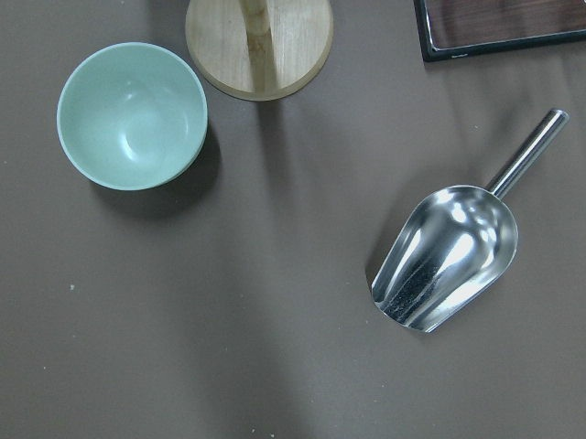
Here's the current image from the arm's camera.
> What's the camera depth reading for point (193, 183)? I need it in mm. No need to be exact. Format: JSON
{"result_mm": 428}
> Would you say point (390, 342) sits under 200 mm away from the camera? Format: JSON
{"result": false}
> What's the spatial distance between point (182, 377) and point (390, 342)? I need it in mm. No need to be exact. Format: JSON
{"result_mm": 208}
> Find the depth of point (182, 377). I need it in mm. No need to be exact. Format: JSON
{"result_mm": 418}
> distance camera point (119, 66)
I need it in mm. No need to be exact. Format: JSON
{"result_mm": 395}
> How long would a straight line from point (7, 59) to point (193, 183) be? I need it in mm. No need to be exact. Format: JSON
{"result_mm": 235}
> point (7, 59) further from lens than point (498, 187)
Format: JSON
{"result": true}
